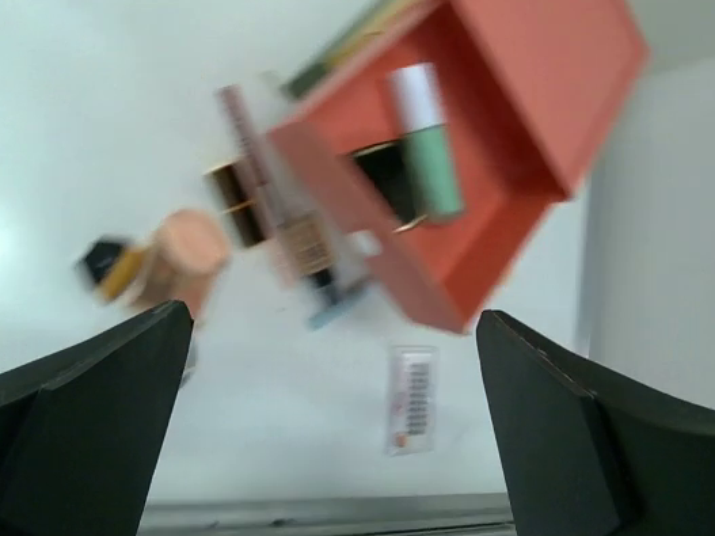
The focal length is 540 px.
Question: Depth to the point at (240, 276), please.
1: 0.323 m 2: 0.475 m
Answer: 2

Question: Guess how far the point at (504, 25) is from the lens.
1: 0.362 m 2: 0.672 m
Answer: 1

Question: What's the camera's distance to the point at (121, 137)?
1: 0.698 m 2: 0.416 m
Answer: 2

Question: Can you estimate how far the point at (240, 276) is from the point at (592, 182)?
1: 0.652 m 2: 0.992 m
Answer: 1

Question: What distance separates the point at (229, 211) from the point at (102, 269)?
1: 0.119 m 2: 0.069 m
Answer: 1

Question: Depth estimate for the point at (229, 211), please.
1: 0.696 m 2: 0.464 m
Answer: 2

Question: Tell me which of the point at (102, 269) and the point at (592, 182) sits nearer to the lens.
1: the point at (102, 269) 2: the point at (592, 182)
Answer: 1

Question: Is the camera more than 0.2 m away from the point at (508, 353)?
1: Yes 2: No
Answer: 2

